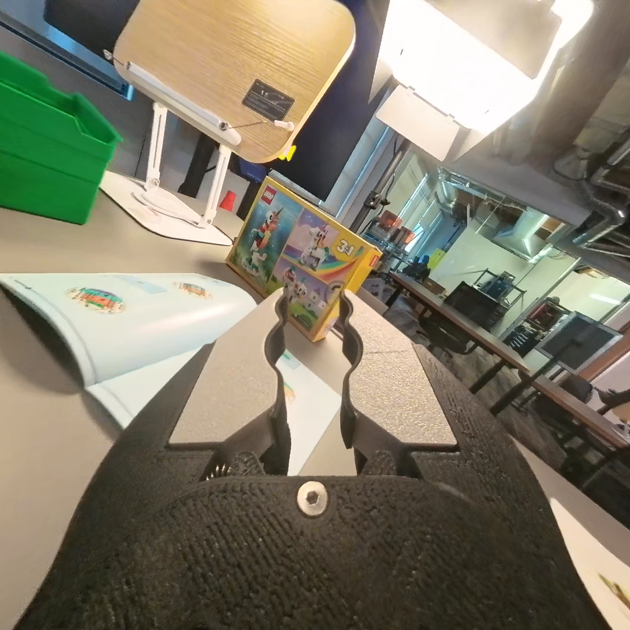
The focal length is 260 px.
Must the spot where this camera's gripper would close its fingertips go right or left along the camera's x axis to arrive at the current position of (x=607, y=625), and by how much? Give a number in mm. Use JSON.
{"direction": "right", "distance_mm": 45}

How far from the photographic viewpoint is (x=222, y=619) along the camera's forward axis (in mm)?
38

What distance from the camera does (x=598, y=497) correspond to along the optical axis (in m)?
1.36

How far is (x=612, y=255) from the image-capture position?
4.16m

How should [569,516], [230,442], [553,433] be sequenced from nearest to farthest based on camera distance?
[230,442], [569,516], [553,433]

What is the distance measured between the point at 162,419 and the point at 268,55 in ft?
1.61

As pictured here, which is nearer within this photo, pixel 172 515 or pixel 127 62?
pixel 172 515

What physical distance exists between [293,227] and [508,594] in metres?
0.35

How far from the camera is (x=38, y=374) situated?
5.75 inches

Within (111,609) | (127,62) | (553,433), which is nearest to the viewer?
(111,609)

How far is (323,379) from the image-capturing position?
28.9 centimetres

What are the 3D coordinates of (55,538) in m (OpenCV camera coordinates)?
(-0.100, 0.086, 0.102)

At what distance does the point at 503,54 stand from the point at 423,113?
0.27m

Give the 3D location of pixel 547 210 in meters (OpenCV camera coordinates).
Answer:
(3.361, -1.513, 3.826)

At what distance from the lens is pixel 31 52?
1668mm

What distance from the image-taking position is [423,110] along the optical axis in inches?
21.81

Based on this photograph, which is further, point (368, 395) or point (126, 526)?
point (368, 395)

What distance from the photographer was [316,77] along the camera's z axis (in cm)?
35.5

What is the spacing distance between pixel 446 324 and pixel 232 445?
9.528 ft

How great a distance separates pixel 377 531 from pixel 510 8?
512 mm

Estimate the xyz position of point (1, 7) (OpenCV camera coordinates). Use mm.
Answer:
(-1796, -1762, 1515)

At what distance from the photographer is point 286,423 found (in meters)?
0.21

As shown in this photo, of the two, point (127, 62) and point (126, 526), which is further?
point (127, 62)

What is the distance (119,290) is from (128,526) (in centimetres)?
21.1

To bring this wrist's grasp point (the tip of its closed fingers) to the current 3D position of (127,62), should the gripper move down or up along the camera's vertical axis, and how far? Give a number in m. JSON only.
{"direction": "up", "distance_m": 0.351}

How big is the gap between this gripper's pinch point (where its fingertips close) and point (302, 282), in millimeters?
196

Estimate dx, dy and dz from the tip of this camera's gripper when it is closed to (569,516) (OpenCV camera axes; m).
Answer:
(0.311, 0.259, 0.170)
